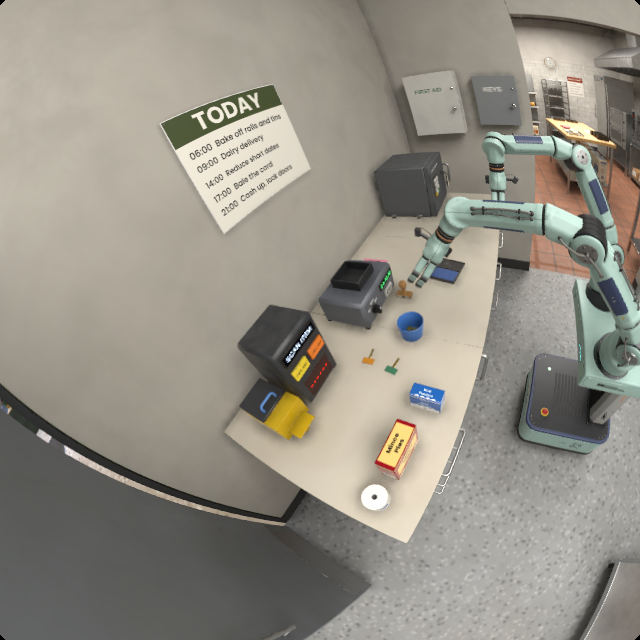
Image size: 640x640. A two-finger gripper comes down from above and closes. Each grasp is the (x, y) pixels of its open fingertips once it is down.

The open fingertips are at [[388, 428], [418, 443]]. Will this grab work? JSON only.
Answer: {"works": true}

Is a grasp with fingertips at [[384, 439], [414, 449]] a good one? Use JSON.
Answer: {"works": true}

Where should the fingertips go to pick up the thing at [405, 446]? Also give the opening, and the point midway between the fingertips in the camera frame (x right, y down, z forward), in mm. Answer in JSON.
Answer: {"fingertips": [[383, 440], [414, 451]], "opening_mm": 80, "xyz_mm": [183, 294, 566]}

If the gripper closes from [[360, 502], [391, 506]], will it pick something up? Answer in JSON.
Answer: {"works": true}

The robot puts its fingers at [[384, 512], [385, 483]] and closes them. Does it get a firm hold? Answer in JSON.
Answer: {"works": false, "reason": "blocked"}

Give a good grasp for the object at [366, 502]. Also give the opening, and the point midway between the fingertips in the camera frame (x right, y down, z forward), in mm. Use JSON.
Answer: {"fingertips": [[361, 491], [395, 497]], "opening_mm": 87, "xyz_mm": [141, 426, 552]}

